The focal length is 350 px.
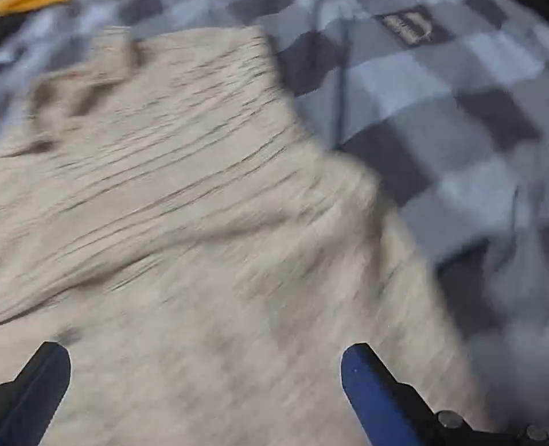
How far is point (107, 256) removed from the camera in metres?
0.26

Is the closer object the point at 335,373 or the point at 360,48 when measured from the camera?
the point at 335,373

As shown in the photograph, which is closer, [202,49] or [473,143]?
[473,143]

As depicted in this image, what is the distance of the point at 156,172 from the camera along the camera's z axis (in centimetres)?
28.9

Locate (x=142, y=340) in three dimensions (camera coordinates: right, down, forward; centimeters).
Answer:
(-9.3, 8.4, 23.1)

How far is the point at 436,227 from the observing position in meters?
0.23

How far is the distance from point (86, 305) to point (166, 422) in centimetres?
11.8

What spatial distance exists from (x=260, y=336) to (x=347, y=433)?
86 mm

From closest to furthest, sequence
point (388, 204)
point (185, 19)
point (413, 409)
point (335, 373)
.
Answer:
point (413, 409)
point (335, 373)
point (388, 204)
point (185, 19)

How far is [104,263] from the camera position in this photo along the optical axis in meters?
0.26

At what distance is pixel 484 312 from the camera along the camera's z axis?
0.673 ft

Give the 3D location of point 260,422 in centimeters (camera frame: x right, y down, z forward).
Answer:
(-0.4, 12.4, 19.6)

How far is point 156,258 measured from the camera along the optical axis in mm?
252

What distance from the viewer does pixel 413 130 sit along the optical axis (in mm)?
275

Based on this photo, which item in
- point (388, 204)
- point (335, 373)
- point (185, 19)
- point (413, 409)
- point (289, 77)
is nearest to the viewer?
point (413, 409)

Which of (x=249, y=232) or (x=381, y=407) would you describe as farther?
(x=249, y=232)

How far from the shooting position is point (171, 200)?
0.885 feet

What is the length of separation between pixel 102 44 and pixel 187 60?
0.377 feet

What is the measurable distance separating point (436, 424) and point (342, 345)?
139mm

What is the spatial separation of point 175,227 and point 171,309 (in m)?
0.06

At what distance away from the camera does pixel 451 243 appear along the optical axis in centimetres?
22.5

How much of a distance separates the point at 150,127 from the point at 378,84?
8.66 inches

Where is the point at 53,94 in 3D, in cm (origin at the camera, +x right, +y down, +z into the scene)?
(-29.1, -18.5, 39.3)
